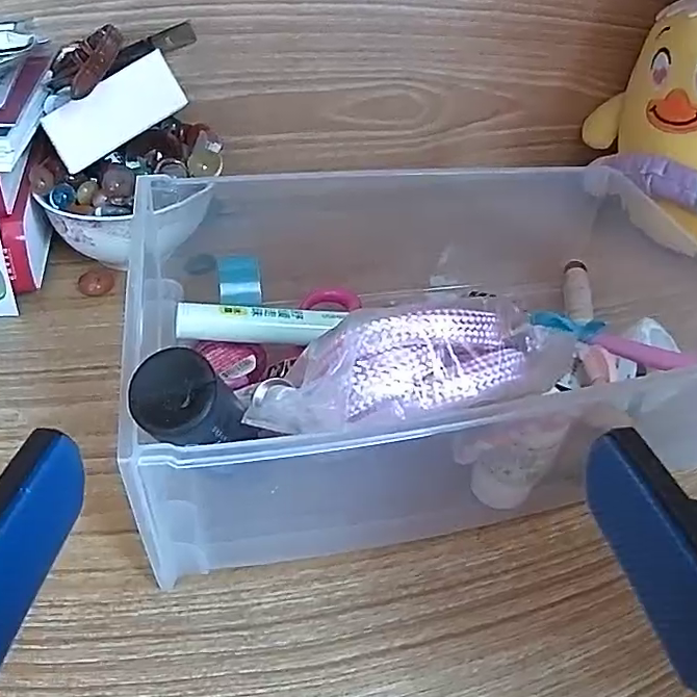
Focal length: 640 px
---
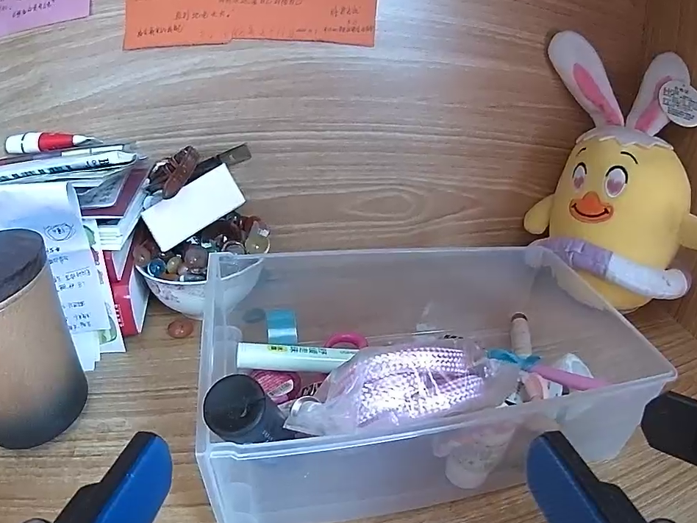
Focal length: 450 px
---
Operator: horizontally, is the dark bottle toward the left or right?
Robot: Left
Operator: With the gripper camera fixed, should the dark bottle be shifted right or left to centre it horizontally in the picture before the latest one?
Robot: Right
